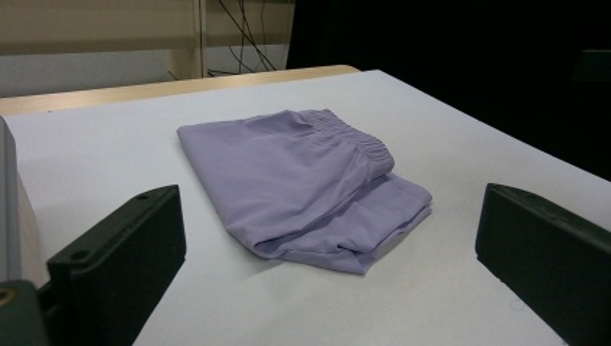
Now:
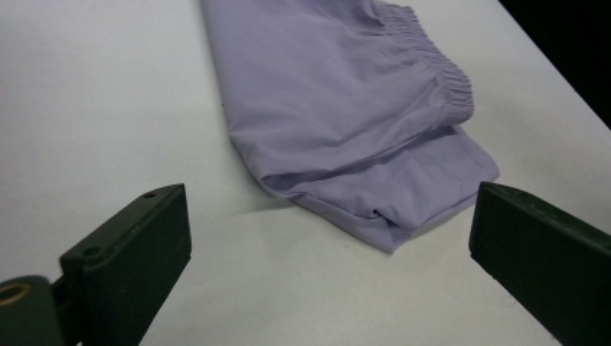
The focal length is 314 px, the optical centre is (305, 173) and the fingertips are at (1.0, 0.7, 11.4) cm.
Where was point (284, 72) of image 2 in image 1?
[252, 178]
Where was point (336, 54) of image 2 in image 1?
[285, 155]
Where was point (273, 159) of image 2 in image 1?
[258, 232]
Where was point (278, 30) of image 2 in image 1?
[241, 153]
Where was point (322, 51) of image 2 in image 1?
[275, 156]
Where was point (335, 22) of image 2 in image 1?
[278, 135]
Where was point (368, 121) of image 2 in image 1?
[318, 190]
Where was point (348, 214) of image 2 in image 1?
[321, 254]
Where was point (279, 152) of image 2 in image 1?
[261, 227]
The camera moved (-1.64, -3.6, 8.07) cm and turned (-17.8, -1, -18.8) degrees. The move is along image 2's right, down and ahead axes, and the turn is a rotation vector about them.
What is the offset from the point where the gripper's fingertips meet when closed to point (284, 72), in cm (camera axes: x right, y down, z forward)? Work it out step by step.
Match in image 1: (252, 178)
Lens distortion: small
Without the rotation = (252, 178) rotated by (17.8, 1, 18.8) degrees = (273, 62)
Parallax in x = 273 - 284 = -11 px
Pixels from centre = 273 - 305 = -32 px
Depth = (focal length × move right - pixels from centre × move ahead) / parallax = (314 × (-1.64) - (-32) × 8.07) / (-11) = (-514.96 - (-258.24)) / (-11) = -256.72 / (-11) = 23.3 cm
Right of the camera = (x - centre x) × depth / focal length = (284 - 305) × 23.3 / 314 = -1.6 cm
Down from the camera = (y - centre y) × depth / focal length = (72 - 173) × 23.3 / 314 = -7.5 cm
Offset = (right, down, depth) - fingertips = (-1.6, -7.5, 23.3) - (1.0, 0.7, 11.4) = (-2.6, -8.2, 11.9) cm
Between the fingers? no
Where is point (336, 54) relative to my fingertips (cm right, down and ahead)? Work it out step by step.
Match in image 1: (285, 155)
Lens distortion: small
Without the rotation = (285, 155) rotated by (17.8, 1, 18.8) degrees = (313, 49)
Parallax in x = 313 - 336 = -23 px
Pixels from centre = 313 - 305 = 8 px
Depth = (focal length × move right - pixels from centre × move ahead) / parallax = (314 × (-1.64) - 8 × 8.07) / (-23) = (-514.96 - 64.56) / (-23) = -579.52 / (-23) = 25.2 cm
Right of the camera = (x - centre x) × depth / focal length = (336 - 305) × 25.2 / 314 = 2.5 cm
Down from the camera = (y - centre y) × depth / focal length = (54 - 173) × 25.2 / 314 = -9.6 cm
Offset = (right, down, depth) - fingertips = (2.5, -9.6, 25.2) - (1.0, 0.7, 11.4) = (1.5, -10.3, 13.8) cm
Between the fingers? no
